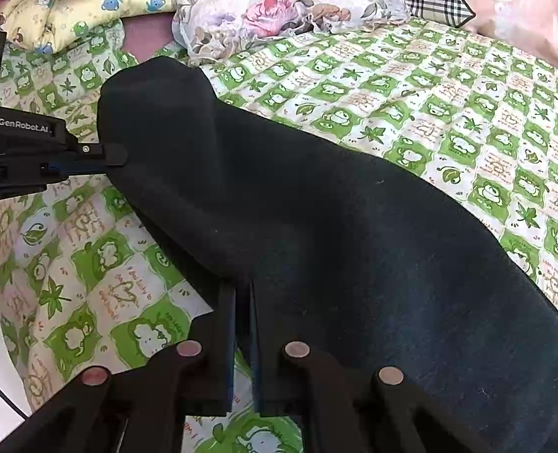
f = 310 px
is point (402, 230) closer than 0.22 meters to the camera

Yes

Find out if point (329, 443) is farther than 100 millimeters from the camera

No

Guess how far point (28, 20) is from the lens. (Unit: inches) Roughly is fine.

About 9 inches from the camera.

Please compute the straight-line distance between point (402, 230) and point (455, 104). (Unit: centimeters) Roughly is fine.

The distance is about 23 centimeters.

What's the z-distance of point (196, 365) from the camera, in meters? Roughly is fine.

Roughly 0.07 meters.

